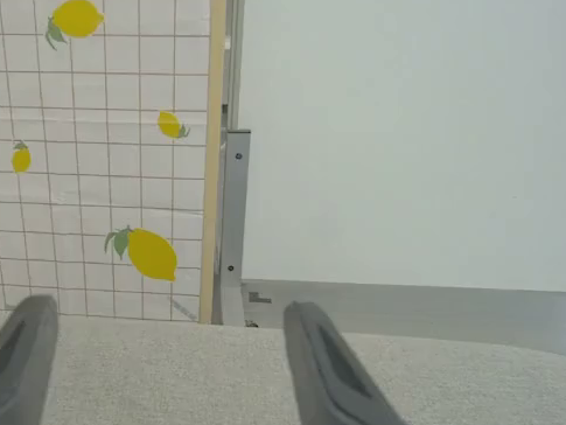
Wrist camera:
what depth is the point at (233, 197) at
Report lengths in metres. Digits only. 1.039
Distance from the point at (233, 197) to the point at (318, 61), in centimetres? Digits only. 26.5
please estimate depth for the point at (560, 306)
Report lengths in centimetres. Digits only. 126.0
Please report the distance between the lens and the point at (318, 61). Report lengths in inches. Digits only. 40.0
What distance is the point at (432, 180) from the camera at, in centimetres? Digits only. 111.0
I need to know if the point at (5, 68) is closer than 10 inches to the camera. no
